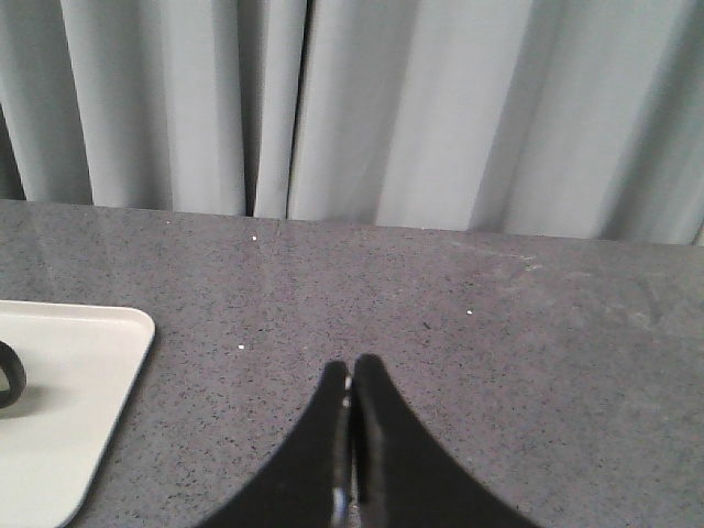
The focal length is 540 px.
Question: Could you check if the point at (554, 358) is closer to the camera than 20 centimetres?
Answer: no

